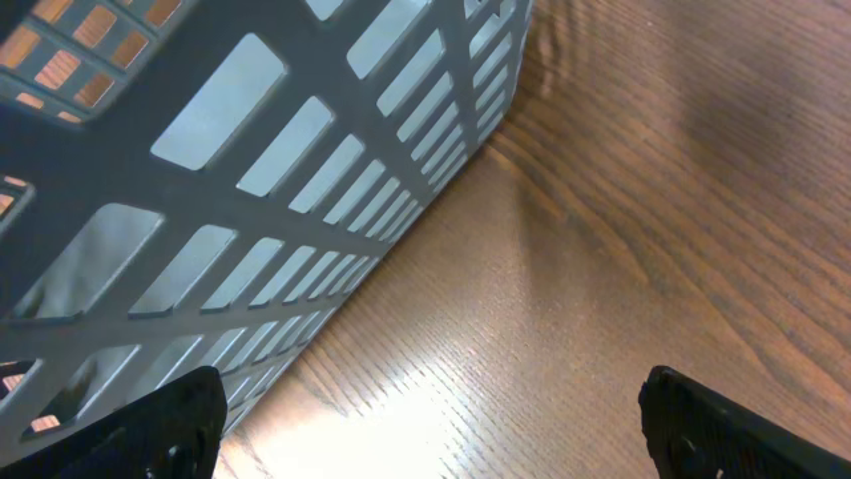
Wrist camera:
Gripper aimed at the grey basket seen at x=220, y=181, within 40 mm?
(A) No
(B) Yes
A
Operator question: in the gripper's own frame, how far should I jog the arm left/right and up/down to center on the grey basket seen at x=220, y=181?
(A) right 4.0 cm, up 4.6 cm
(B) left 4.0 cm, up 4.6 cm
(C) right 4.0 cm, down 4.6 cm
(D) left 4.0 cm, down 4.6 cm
B
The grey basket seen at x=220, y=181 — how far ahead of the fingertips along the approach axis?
0.9 cm
